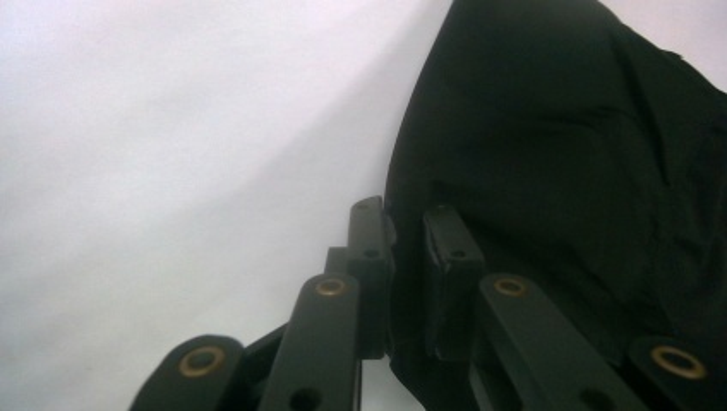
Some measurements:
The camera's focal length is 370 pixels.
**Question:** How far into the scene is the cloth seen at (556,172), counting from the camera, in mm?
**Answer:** The cloth seen at (556,172) has a depth from the camera of 163 mm.

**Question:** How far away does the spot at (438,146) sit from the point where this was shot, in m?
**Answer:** Measured from the camera, the spot at (438,146) is 0.146 m away.

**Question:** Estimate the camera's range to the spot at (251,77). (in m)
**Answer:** The camera is separated from the spot at (251,77) by 0.154 m.

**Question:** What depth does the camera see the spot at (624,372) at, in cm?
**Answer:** In this image, the depth of the spot at (624,372) is roughly 5.8 cm.

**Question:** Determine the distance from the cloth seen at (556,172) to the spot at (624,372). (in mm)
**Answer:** The distance separating the cloth seen at (556,172) and the spot at (624,372) is roughly 121 mm.

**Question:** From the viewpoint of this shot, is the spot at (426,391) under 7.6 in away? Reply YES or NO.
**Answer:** YES

